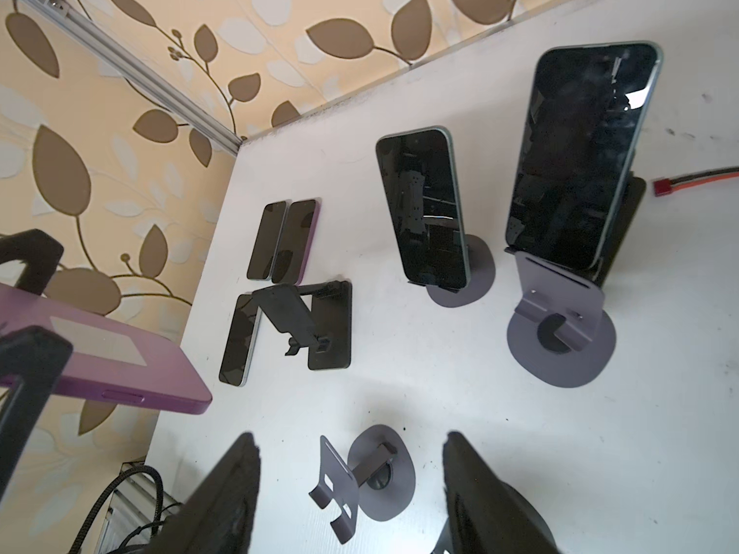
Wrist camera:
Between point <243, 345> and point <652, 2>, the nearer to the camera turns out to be point <652, 2>.
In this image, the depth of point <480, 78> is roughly 0.46 m.
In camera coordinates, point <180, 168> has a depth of 0.72 m.
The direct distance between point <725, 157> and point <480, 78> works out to 0.28 m.
